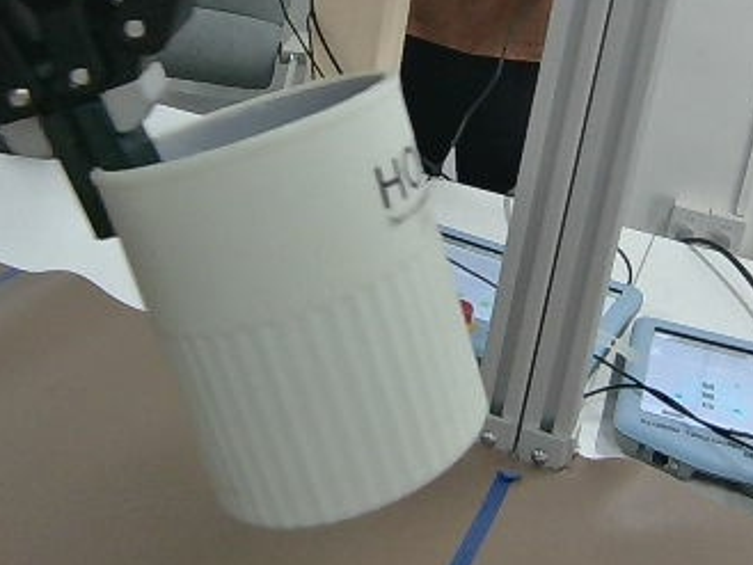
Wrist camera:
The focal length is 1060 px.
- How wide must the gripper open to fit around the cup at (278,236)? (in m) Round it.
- Around 0.07m.
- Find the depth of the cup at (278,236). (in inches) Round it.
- Around 9in.
